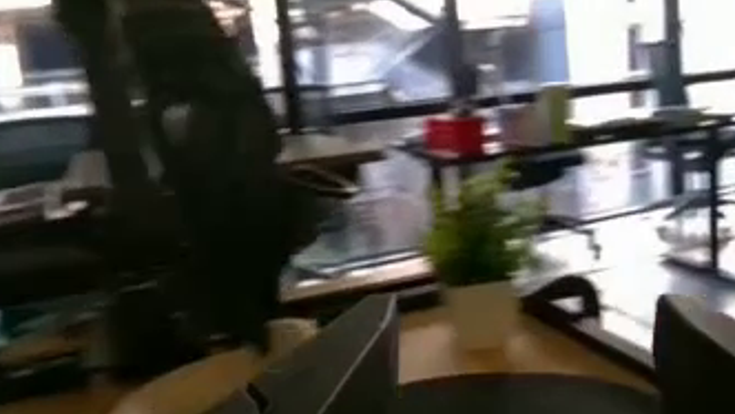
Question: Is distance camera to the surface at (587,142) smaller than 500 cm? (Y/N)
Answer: Y

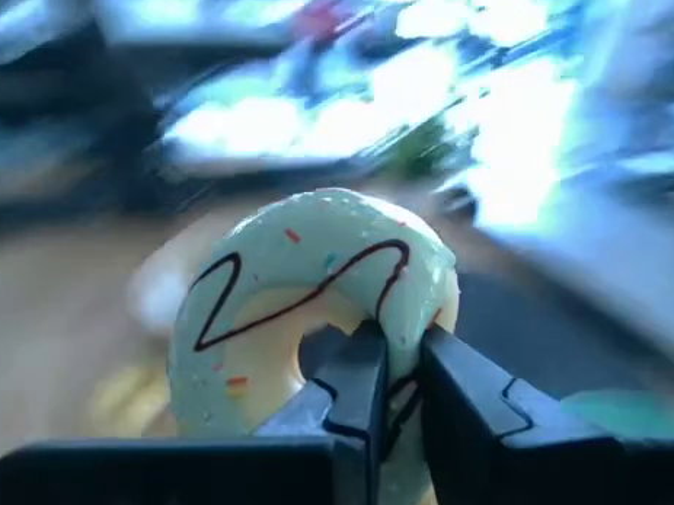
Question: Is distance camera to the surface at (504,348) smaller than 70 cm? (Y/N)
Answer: Y

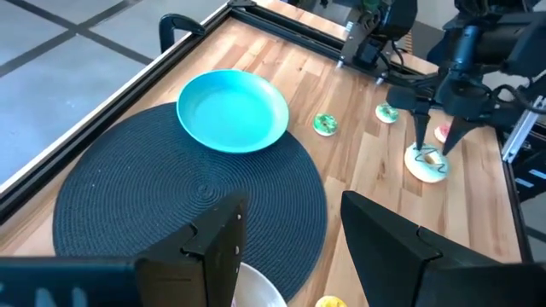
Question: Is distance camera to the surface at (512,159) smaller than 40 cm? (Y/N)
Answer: N

